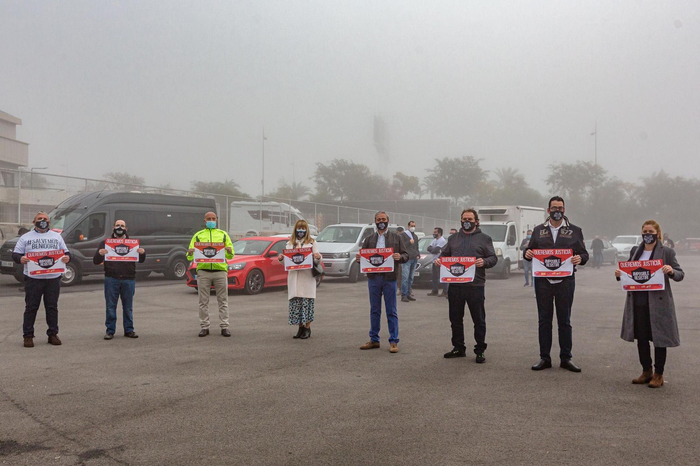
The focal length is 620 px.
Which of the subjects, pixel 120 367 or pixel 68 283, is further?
pixel 68 283

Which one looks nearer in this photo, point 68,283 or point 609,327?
point 609,327

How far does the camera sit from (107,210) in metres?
18.5

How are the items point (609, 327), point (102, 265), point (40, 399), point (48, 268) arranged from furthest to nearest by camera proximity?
1. point (102, 265)
2. point (609, 327)
3. point (48, 268)
4. point (40, 399)

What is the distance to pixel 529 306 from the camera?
14.0 m

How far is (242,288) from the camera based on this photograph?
15.7 metres

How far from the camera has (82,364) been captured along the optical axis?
7.29m

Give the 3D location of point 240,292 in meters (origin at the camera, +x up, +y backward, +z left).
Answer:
(-1.59, -16.38, 2.89)

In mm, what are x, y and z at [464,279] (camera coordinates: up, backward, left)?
(-588, -7754, -1434)

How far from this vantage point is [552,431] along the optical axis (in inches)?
192

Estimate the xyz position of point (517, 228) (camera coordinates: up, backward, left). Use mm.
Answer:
(184, -24984, -6771)

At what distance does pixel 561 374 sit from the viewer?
22.7 ft

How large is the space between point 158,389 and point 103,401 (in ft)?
1.94

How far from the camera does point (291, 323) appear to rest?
927cm

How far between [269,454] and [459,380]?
112 inches

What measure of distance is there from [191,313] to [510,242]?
14986mm

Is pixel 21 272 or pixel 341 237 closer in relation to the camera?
pixel 21 272

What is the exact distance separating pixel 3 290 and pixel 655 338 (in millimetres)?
15926

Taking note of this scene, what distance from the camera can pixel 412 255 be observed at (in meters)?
15.4

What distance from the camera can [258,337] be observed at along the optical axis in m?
9.31

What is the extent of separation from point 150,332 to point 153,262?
33.7 feet

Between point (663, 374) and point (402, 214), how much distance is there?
117 feet

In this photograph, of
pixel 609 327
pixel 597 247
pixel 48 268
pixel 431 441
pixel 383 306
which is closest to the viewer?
pixel 431 441
